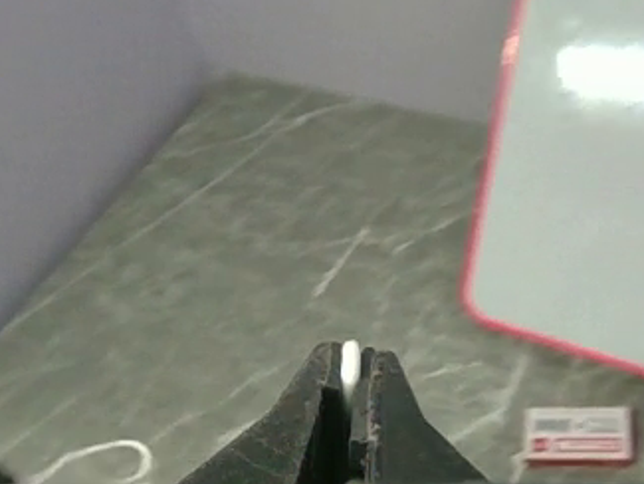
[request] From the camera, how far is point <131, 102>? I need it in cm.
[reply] About 91.6 centimetres from the camera.
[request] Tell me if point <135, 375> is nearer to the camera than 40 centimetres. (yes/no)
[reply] No.
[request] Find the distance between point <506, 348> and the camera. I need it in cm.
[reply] Looks like 63.7 centimetres.
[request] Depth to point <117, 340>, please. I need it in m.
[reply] About 0.771 metres.
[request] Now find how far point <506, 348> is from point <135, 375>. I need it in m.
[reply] Looks like 0.314 metres.
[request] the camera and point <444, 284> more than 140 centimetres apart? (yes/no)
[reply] No.
